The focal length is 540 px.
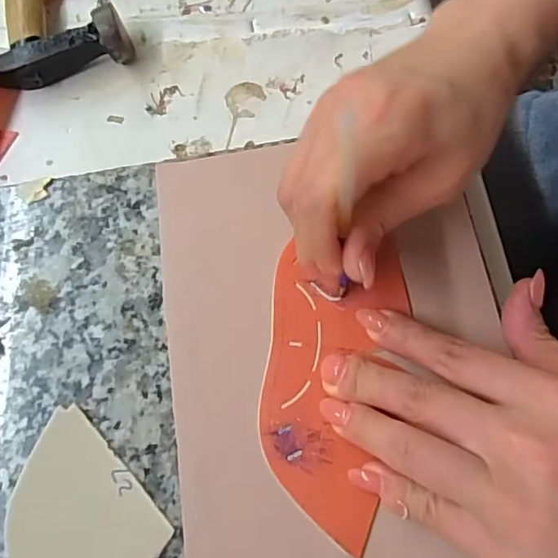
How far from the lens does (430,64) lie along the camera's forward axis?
0.664ft

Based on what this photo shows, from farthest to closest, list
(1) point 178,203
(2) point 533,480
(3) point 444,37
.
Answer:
(1) point 178,203 > (3) point 444,37 > (2) point 533,480

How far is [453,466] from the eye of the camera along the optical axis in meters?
0.199

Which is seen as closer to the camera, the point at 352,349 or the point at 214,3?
the point at 352,349

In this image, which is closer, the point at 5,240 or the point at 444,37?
the point at 444,37

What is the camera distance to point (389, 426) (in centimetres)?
21.6

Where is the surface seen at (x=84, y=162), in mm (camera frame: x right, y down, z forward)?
(-120, -72, 323)

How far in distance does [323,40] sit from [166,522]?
28.2 cm

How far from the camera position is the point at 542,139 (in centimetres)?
39.6

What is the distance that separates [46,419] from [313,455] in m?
0.125

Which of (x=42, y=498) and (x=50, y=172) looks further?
(x=50, y=172)

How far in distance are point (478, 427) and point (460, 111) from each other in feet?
0.380

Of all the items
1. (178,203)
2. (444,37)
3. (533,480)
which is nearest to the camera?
(533,480)

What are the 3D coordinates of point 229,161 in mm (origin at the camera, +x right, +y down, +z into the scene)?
(-27, -64, 287)

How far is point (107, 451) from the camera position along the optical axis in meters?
0.256

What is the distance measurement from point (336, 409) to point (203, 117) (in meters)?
0.188

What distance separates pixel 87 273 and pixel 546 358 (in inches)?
8.60

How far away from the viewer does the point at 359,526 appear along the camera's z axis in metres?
0.242

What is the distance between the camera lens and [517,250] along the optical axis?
41.0 centimetres

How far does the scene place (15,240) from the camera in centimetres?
28.5

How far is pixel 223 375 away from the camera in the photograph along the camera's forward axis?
26.2 cm

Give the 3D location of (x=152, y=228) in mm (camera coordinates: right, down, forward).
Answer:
(-67, -27, 283)
